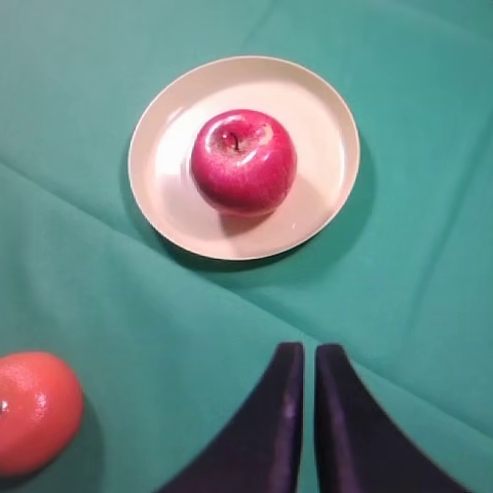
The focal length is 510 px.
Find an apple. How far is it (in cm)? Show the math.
Location: (242, 159)
Edge pixels: (243, 109), (243, 216)
Apparent size = 216 - 109 = 107 px
Physical size ~ 7.5 cm
Depth = focal length * physical size / apparent size = 510 * 7.5 / 107 = 35.7 cm
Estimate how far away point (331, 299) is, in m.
0.385
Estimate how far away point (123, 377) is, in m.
0.372
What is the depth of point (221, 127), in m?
0.357
